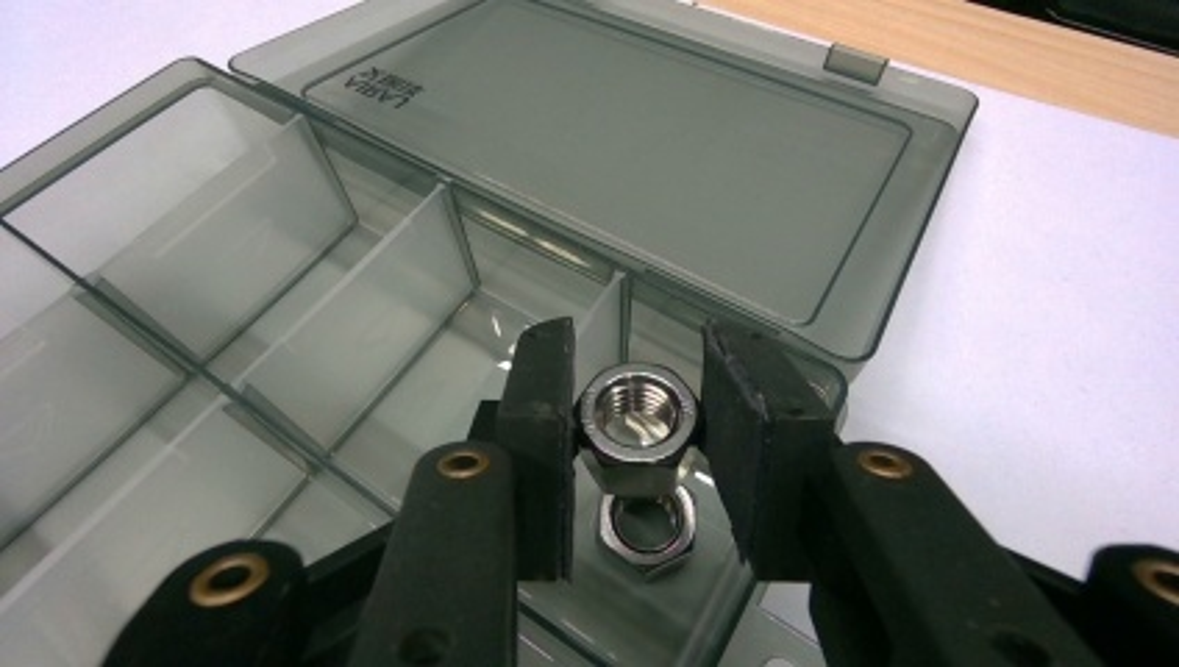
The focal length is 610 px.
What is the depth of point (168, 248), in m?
0.14
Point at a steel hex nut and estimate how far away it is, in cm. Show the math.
Pixel: (635, 412)
Edges: (638, 365), (638, 496)
Apparent size = 496 - 365 = 131 px
Actual size: about 1.9 cm
Depth = focal length * actual size / apparent size = 610 * 1.9 / 131 = 8.8 cm
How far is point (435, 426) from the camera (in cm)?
15.2
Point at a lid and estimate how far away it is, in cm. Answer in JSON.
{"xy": [727, 151], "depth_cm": 19.6}
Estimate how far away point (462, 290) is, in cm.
16.7
